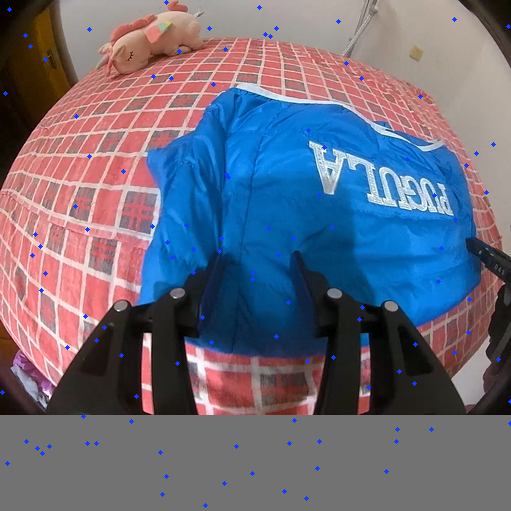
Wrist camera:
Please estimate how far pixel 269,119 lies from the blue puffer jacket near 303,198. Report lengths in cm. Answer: 8.7 cm.
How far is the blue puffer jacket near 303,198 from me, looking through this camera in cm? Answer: 14.3 cm.
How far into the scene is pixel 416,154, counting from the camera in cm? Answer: 20.3 cm.
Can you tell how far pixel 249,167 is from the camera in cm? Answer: 14.9 cm.
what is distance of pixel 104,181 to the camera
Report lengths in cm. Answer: 19.0 cm.
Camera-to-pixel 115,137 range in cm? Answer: 22.5 cm.
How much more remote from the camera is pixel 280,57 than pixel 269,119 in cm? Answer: 22.7 cm.
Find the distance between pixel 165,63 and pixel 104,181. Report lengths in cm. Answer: 38.1 cm.
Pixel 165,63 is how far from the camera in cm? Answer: 35.7 cm.
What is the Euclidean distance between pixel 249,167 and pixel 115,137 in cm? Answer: 23.3 cm.
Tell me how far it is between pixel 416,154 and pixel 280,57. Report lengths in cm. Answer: 41.4 cm.
